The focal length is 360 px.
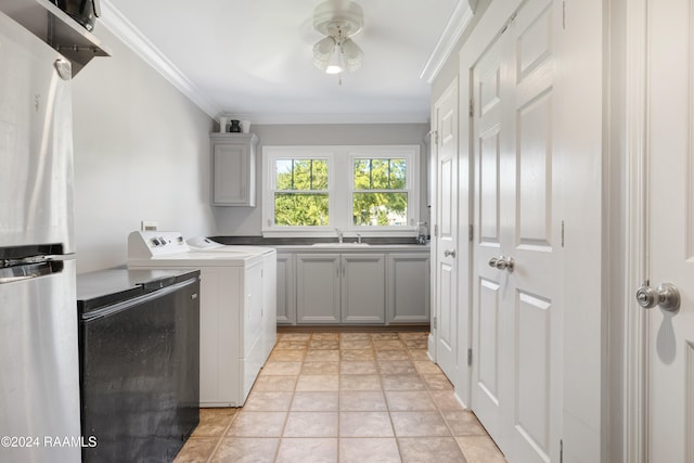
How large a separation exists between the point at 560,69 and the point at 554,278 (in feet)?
2.28

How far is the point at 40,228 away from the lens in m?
0.85

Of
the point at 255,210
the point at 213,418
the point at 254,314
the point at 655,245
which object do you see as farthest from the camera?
the point at 255,210

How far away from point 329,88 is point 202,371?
262 cm

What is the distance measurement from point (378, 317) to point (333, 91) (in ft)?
7.68

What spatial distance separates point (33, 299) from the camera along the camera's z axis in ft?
2.70

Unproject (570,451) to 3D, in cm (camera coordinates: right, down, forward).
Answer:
(71, 69, 115)

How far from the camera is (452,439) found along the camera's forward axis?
185 centimetres

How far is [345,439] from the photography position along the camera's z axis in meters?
1.86

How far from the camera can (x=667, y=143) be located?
32.8 inches

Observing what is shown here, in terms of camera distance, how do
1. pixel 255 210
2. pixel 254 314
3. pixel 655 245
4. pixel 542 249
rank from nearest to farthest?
pixel 655 245 < pixel 542 249 < pixel 254 314 < pixel 255 210

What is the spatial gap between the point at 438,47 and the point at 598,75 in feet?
6.09

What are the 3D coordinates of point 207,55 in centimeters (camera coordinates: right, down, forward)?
(-106, -134, 278)

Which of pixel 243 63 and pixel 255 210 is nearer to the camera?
pixel 243 63

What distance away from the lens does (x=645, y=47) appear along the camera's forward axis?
893 mm

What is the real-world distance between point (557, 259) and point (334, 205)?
10.9 feet

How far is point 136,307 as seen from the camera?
4.47ft

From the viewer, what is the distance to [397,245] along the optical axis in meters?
4.05

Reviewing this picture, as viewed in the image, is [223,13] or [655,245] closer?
[655,245]

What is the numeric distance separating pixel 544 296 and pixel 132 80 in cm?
280

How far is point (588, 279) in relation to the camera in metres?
1.05

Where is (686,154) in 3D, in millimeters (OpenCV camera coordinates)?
(739, -167, 792)
